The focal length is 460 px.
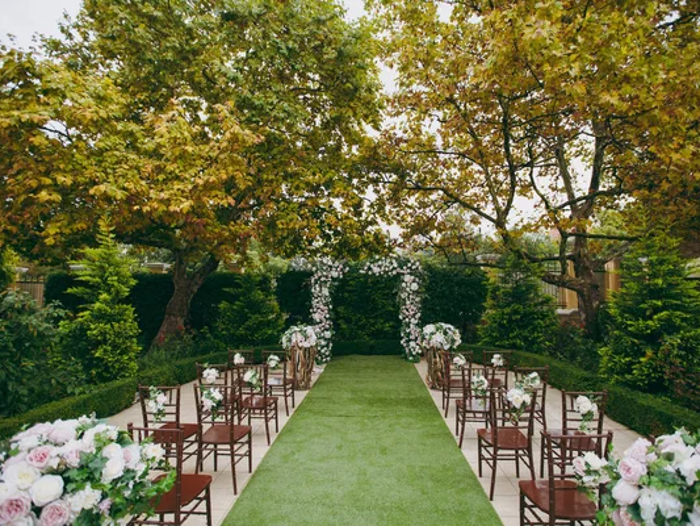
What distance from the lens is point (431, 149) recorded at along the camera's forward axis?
9.97 meters

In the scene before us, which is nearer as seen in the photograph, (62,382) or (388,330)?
(62,382)

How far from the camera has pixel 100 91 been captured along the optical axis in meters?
7.54

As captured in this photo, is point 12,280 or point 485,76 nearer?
point 485,76

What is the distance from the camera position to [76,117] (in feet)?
23.3

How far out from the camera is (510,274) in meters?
11.0

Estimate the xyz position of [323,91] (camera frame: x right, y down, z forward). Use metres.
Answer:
(-0.56, -3.68, 9.98)

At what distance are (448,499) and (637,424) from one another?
335 centimetres

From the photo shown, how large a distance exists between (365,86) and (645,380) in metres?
7.51

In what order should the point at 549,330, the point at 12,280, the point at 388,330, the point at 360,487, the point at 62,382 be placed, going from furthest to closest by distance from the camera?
1. the point at 388,330
2. the point at 549,330
3. the point at 12,280
4. the point at 62,382
5. the point at 360,487

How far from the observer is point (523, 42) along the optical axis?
19.3ft

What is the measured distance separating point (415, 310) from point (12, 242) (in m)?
8.33

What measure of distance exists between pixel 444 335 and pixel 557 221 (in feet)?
9.36

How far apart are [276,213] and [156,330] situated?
6119mm

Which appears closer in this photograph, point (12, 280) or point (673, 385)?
point (673, 385)

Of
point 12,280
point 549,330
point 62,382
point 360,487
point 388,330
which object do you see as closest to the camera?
point 360,487

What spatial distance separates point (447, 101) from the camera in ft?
28.4

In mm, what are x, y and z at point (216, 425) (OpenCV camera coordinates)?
(-1509, 1831, 5272)

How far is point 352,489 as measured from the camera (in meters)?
4.30

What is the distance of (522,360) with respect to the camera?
10.1 meters

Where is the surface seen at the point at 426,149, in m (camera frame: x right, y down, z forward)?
(1.64, -2.44, 9.94)

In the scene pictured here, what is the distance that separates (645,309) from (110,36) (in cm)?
1028

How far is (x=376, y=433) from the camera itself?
20.0 ft
